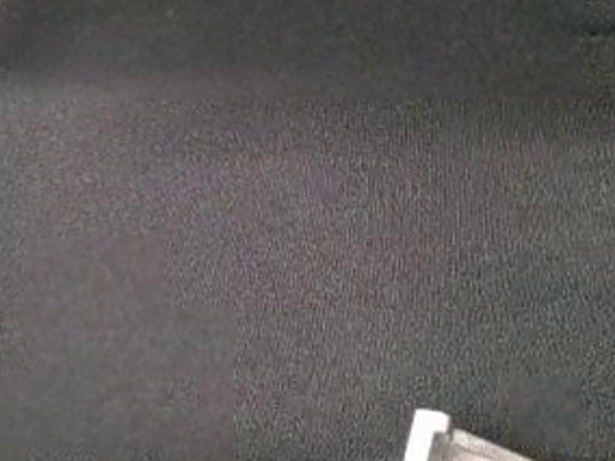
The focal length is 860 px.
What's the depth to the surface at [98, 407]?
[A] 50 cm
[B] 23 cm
[B]
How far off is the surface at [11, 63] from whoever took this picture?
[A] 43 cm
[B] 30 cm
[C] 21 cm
[B]
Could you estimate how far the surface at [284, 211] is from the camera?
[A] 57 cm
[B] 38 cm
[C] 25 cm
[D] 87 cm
[C]
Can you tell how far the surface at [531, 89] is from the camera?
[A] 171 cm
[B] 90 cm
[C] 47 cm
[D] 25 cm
[D]
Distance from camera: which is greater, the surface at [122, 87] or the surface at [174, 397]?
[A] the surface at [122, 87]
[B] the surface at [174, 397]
[A]
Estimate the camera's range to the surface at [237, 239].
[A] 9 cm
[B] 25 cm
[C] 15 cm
[B]
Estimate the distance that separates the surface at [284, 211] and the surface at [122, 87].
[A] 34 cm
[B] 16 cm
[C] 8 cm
[C]
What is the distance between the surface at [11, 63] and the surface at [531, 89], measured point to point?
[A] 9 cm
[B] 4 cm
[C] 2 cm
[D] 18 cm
[D]
